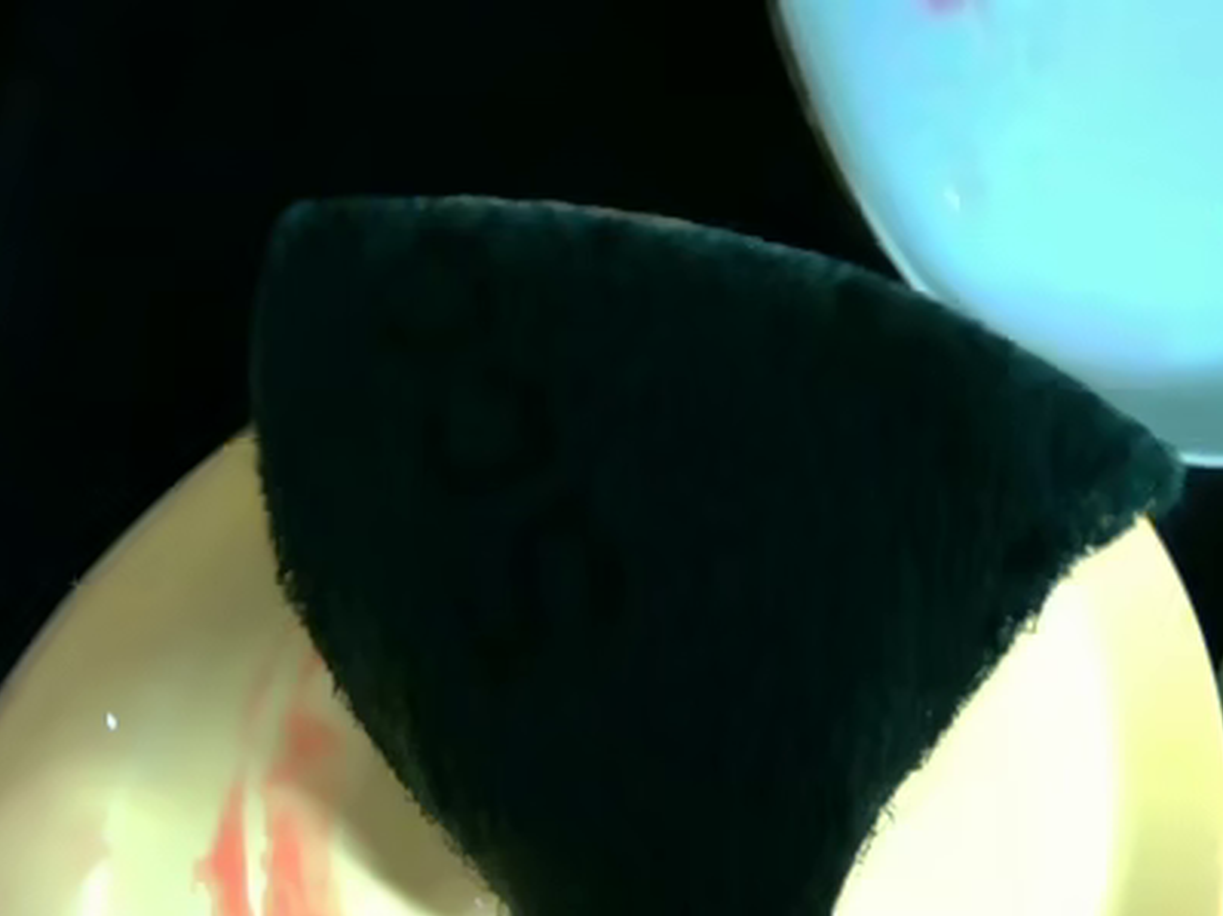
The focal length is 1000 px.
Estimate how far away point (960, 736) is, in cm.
16.0
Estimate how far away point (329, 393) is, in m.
0.060
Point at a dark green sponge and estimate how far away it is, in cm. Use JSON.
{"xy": [688, 497], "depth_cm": 5.7}
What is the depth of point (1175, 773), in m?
0.164
